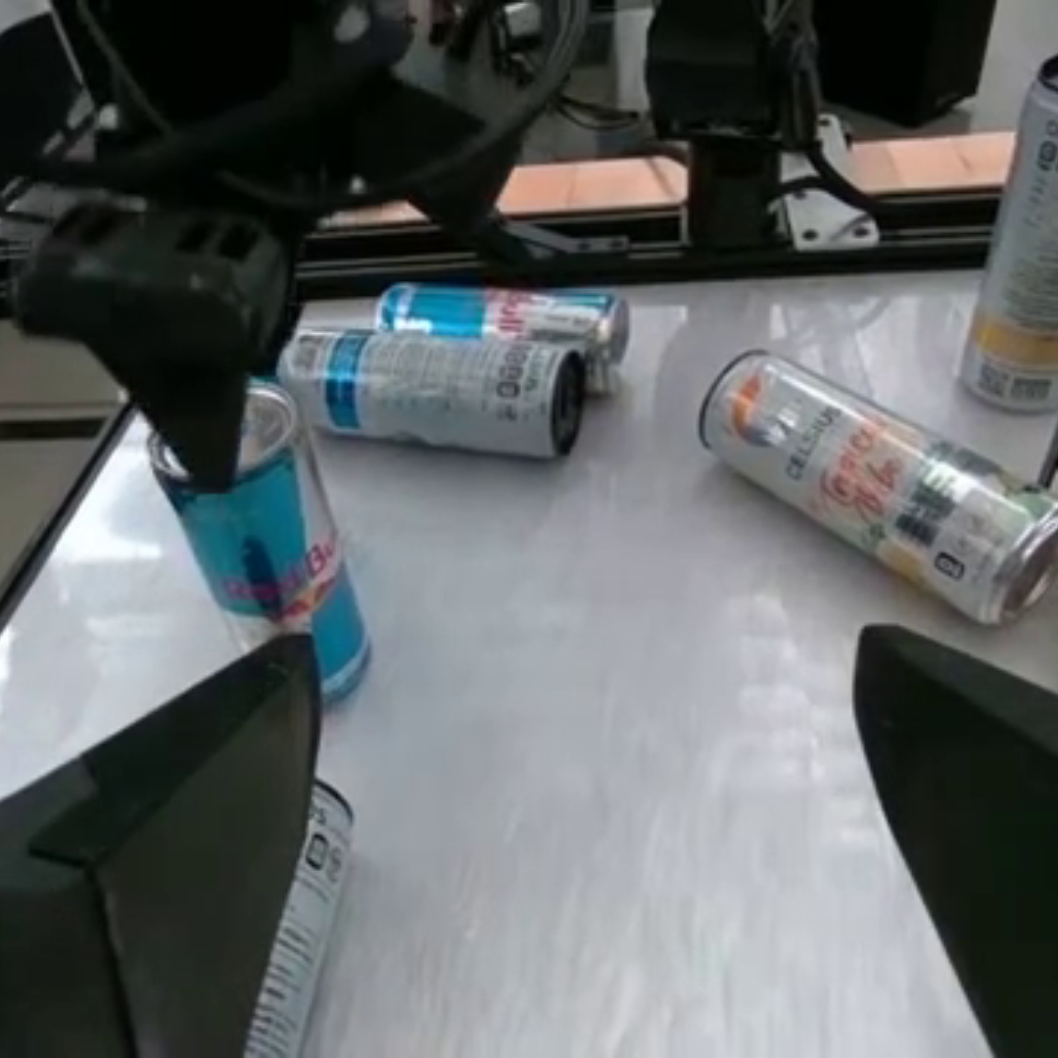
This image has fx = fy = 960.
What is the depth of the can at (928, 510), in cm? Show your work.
Physical size ≈ 16.0 cm
Opposite edges: (709, 392), (1053, 578)
Size in the image = √((1053 - 709)² + (578 - 392)²) = 391 px
Depth = focal length × physical size / size in the image = 960 × 16.0 / 391 = 39.3 cm
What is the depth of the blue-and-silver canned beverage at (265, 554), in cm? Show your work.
Physical size ≈ 4.9 cm
Opposite edges: (209, 581), (334, 522)
Size in the image = √((334 - 209)² + (581 - 522)²) = 138 px
Depth = focal length × physical size / size in the image = 960 × 4.9 / 138 = 34.1 cm
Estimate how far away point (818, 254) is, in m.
0.576
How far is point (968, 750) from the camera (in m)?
0.084
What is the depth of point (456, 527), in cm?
47.0
